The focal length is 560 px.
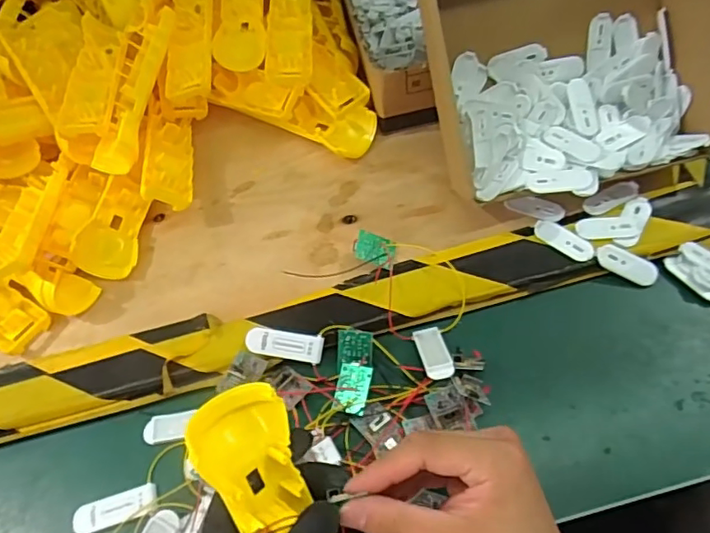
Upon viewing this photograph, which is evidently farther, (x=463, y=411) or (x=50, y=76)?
(x=50, y=76)

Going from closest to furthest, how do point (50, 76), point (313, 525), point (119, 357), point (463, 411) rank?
point (313, 525) → point (463, 411) → point (119, 357) → point (50, 76)

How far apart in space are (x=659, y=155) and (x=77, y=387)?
0.495m

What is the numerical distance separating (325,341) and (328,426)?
2.52 inches

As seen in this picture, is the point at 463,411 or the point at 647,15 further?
the point at 647,15

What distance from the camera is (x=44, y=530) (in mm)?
409

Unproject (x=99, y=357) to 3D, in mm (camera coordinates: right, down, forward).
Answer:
(-207, 74, 457)

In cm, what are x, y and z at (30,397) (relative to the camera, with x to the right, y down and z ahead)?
(-25.2, 10.2, 43.9)

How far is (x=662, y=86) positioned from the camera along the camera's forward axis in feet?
1.552

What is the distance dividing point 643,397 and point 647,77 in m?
0.261

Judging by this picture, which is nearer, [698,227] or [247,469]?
[247,469]

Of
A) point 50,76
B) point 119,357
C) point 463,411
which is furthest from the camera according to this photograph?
point 50,76

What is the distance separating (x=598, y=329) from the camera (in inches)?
17.26

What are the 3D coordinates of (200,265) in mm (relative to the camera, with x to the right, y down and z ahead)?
(-133, -1, 486)

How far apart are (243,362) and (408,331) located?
0.431 feet

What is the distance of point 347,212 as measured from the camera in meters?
0.501

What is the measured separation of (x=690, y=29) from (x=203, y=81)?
40.9cm

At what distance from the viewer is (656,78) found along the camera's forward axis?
47.0 cm

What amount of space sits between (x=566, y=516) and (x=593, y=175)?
0.824 feet

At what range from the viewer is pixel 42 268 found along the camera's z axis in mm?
490

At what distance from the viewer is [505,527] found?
27.8cm

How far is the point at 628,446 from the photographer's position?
15.49 inches

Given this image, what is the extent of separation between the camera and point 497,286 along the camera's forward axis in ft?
1.466
